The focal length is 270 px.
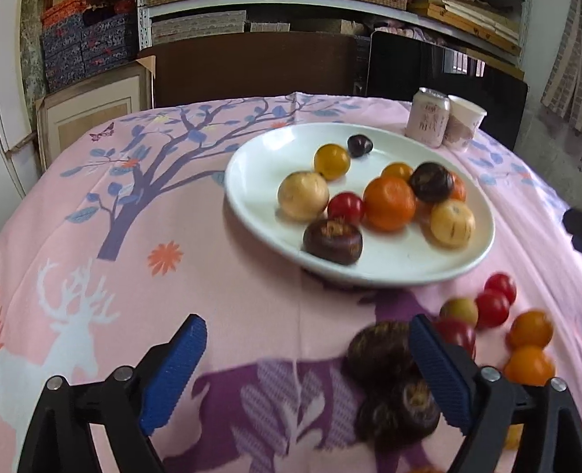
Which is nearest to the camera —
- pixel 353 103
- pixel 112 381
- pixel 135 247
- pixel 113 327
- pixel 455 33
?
pixel 112 381

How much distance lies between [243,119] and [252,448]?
434mm

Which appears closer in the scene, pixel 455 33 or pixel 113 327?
pixel 113 327

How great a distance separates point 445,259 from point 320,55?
1.047 metres

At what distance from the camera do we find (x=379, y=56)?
866mm

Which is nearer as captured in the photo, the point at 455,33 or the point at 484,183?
the point at 484,183

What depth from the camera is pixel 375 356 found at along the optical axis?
0.405ft

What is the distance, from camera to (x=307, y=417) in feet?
0.407

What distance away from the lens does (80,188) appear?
0.275 metres

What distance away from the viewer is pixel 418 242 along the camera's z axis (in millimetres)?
214

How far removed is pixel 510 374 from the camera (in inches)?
4.61

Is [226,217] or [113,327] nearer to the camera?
[113,327]

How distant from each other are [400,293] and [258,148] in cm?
20.0

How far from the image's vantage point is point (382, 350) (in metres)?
0.124

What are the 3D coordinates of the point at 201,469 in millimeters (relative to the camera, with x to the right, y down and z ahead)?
(-49, 119, 97)

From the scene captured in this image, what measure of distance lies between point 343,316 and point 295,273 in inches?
1.86

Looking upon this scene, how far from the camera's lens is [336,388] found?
137 millimetres

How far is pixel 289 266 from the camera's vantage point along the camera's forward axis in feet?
0.655

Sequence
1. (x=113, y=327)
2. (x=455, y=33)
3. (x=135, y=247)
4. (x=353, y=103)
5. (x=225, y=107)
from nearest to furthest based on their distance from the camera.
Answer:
(x=113, y=327) → (x=135, y=247) → (x=225, y=107) → (x=353, y=103) → (x=455, y=33)

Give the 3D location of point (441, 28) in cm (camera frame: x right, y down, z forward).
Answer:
(68.5, -99.4, 85.3)

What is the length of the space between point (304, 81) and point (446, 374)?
1142mm

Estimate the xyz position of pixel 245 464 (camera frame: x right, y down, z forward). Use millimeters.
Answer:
(-26, 116, 102)

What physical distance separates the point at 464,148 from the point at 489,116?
105.1cm
